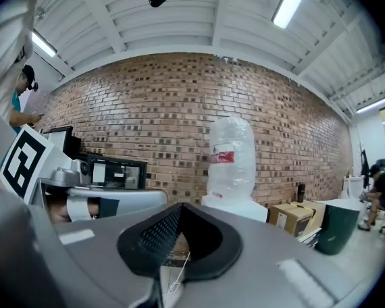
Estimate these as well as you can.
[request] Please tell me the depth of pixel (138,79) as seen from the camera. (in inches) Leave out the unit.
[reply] 34.9
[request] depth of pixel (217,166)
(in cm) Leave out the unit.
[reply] 50.5
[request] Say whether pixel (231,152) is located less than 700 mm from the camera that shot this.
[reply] Yes.
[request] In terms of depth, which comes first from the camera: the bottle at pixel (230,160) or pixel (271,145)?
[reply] bottle at pixel (230,160)
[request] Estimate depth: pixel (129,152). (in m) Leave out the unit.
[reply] 0.790
